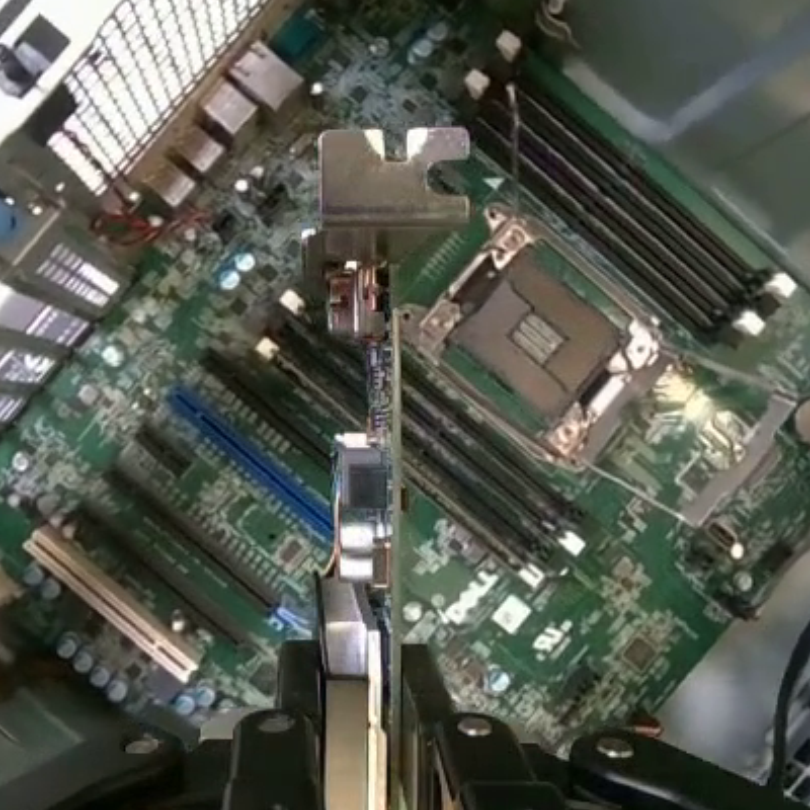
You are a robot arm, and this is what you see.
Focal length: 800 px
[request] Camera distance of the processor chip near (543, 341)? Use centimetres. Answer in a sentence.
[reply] The processor chip near (543, 341) appears at a camera distance of 33.1 cm.
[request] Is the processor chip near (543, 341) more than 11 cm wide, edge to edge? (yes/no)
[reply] no
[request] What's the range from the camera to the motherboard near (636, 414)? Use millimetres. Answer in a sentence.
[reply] In camera coordinates, the motherboard near (636, 414) has a depth of 332 mm.
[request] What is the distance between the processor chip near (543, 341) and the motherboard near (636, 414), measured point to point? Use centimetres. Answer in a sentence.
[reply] In the real scene, the processor chip near (543, 341) and the motherboard near (636, 414) are separated by 5.0 cm, point to point.
